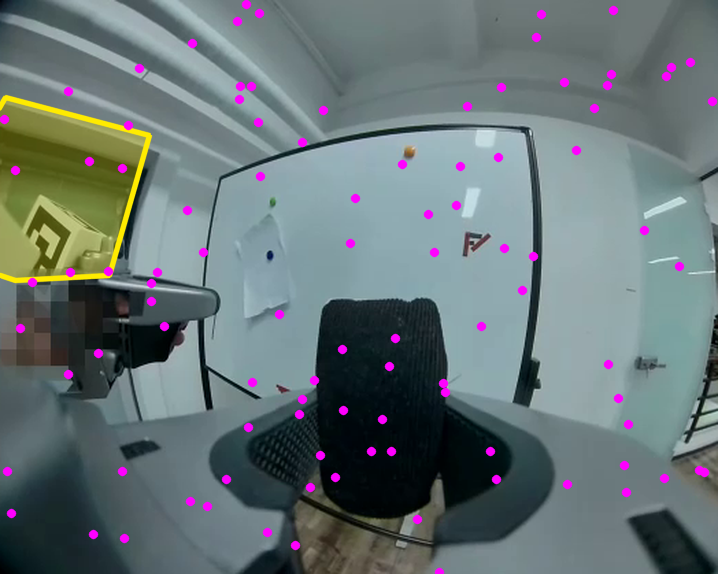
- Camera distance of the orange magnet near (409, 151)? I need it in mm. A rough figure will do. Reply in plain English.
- 472 millimetres or so.
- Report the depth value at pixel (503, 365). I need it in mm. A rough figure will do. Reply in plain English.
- It's about 382 millimetres away.
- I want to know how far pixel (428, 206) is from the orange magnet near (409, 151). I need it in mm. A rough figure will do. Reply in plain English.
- I'd say 165 millimetres.
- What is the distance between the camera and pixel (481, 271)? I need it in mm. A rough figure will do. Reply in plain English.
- Its depth is about 409 millimetres.
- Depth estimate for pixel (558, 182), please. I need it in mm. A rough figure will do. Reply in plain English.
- Somewhere near 828 millimetres.
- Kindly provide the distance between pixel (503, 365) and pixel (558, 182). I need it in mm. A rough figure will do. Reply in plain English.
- roughly 1247 millimetres
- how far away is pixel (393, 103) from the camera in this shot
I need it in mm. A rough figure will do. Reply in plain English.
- That's 1365 millimetres.
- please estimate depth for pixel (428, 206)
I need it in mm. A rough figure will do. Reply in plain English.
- Looks like 459 millimetres.
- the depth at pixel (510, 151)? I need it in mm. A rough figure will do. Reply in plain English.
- 374 millimetres from the camera.
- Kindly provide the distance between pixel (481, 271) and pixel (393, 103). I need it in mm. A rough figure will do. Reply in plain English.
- Somewhere around 1774 millimetres.
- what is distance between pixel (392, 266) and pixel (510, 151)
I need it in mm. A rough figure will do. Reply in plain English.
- roughly 419 millimetres
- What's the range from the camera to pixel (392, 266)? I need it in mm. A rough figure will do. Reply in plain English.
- It's 492 millimetres away.
